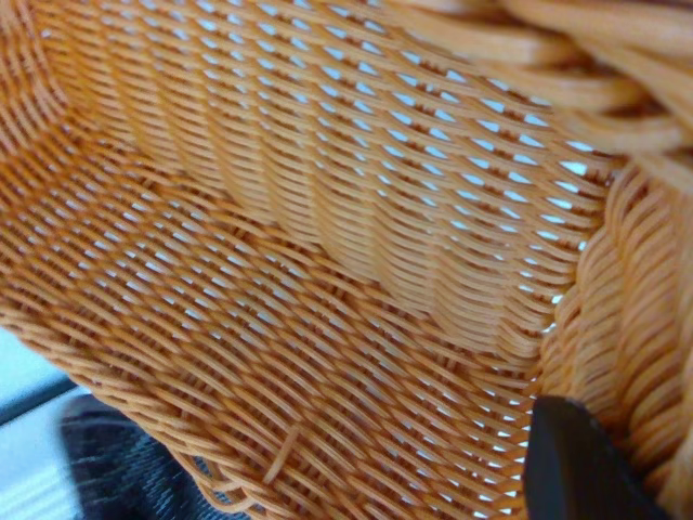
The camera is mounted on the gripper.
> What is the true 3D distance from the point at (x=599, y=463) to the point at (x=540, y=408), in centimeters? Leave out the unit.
2.1
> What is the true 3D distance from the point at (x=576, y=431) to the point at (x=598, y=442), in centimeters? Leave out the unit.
0.4
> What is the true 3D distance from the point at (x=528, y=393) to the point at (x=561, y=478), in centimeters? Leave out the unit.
16.5
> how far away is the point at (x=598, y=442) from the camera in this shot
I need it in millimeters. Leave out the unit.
104
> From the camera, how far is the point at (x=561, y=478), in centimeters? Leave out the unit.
9.6
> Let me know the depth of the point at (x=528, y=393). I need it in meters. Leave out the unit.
0.254
